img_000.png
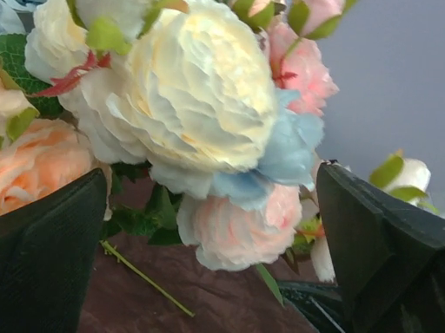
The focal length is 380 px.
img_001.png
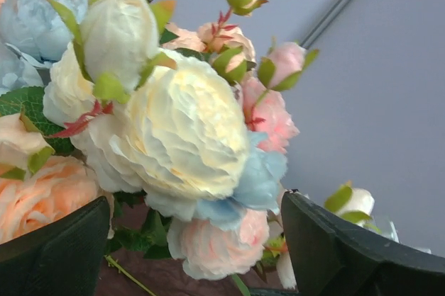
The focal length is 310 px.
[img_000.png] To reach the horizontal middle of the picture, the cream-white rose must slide right.
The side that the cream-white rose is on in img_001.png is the left.
